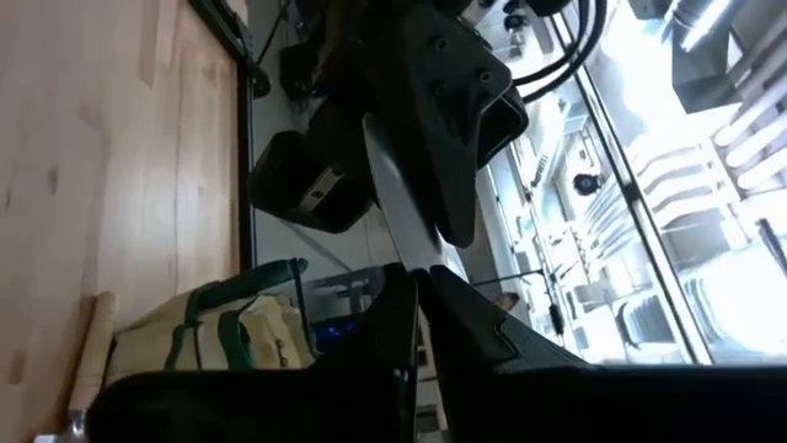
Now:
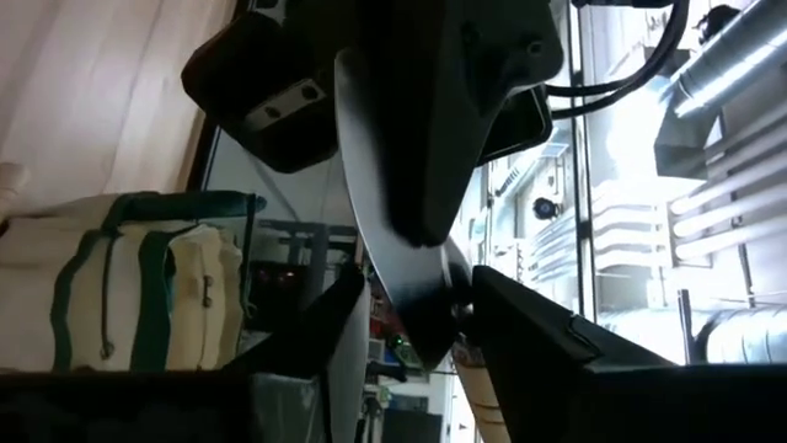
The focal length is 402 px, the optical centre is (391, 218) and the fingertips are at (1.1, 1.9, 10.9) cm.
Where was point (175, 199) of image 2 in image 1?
[234, 282]
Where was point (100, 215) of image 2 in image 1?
[181, 313]
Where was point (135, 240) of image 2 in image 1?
[213, 324]
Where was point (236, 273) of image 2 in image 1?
[300, 329]
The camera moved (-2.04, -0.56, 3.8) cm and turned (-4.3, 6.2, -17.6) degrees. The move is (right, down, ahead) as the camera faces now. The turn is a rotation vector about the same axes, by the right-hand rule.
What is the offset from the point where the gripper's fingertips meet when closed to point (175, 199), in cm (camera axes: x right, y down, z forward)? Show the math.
Same point in image 1: (234, 282)
Lens distortion: small
Without the rotation = (234, 282) rotated by (4.3, -6.2, 17.6) degrees = (175, 195)
Disparity in y = 195 - 199 = -4 px, too small to triangulate
Depth ≈ 26.5 cm
Right of the camera ≈ -14.4 cm
Down from the camera ≈ -1.2 cm
From the fingertips = (right, down, depth) - fingertips = (-14.4, -1.2, 26.5) - (1.1, 1.9, 10.9) = (-15.5, -3.1, 15.6) cm
If I closed now, would that point be between the fingertips? no
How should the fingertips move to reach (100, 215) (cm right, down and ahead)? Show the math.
Same point in image 1: (181, 313)
Lens distortion: small
Without the rotation = (181, 313) rotated by (4.3, -6.2, 17.6) degrees = (109, 209)
Disparity in x = 109 - 100 = 9 px, too small to triangulate
Depth ≈ 25.5 cm
Right of the camera ≈ -18.7 cm
Down from the camera ≈ -0.2 cm
From the fingertips = (right, down, depth) - fingertips = (-18.7, -0.2, 25.5) - (1.1, 1.9, 10.9) = (-19.8, -2.1, 14.6) cm
If I closed now, would that point be between the fingertips? no
